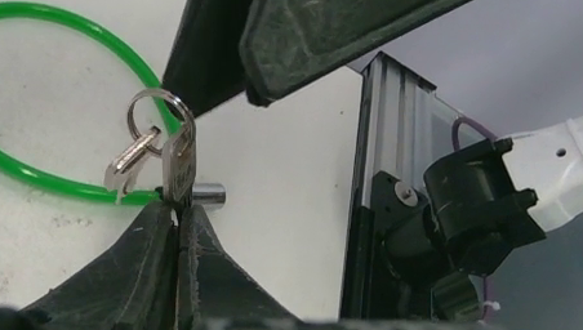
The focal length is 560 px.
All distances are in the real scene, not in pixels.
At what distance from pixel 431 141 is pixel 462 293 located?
0.237 metres

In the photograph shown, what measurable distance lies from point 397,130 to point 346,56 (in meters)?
0.586

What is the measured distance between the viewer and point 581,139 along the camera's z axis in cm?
43.2

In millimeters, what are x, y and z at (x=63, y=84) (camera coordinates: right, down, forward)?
(-193, -68, 447)

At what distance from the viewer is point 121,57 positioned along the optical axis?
0.498 meters

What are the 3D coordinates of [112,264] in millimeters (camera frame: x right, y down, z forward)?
(-31, 18, 95)

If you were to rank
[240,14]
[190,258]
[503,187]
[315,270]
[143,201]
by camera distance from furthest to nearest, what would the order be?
[315,270] → [503,187] → [143,201] → [240,14] → [190,258]

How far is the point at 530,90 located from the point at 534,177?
0.364m

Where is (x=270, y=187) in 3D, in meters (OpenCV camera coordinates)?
(-0.022, 0.021, 0.520)

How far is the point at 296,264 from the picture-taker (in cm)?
48.9

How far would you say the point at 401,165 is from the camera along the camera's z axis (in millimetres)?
655

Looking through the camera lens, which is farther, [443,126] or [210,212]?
[443,126]

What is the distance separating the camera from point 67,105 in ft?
1.437

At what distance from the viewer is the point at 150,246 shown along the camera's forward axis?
0.106 m

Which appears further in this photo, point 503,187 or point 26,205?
point 503,187

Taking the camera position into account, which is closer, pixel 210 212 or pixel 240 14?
pixel 240 14

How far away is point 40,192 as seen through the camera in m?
0.385

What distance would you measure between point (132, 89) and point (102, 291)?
0.430m

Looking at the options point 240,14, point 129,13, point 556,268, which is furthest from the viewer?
point 556,268

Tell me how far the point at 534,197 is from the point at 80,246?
12.83 inches

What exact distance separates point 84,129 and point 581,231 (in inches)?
26.04

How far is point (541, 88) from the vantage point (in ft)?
2.496

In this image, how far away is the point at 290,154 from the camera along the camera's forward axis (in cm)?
56.0
